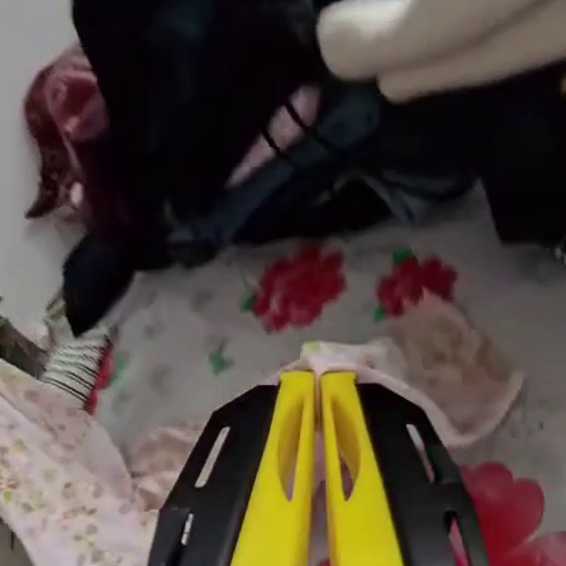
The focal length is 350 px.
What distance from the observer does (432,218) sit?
1.328ft

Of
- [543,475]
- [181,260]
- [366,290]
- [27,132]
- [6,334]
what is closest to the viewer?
[543,475]

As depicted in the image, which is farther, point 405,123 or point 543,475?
point 405,123

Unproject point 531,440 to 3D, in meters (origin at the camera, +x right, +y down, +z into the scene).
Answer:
(0.189, 0.107, 0.209)

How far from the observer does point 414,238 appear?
0.401 metres

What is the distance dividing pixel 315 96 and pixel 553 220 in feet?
0.744

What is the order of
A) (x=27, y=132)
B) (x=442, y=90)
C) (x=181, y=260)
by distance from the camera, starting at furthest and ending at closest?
(x=27, y=132), (x=181, y=260), (x=442, y=90)

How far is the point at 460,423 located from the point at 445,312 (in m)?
0.110

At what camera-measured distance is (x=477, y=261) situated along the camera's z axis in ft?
1.101

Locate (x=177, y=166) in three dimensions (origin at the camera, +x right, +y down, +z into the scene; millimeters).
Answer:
(-127, -146, 428)

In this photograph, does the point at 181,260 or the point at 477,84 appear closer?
the point at 477,84

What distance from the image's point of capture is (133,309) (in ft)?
2.557

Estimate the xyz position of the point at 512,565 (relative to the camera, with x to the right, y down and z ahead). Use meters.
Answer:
(0.159, 0.181, 0.157)

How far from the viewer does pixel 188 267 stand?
710 mm

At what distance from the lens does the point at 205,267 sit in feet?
2.175

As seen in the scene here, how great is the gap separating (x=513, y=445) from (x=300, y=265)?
13.36 inches

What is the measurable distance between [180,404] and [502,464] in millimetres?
393

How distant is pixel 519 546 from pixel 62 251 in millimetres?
1590

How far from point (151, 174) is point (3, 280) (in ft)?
3.725

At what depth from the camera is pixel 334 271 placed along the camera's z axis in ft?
1.441

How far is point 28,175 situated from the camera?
3.968 feet

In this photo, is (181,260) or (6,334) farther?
(6,334)

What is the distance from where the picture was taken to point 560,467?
0.601 feet
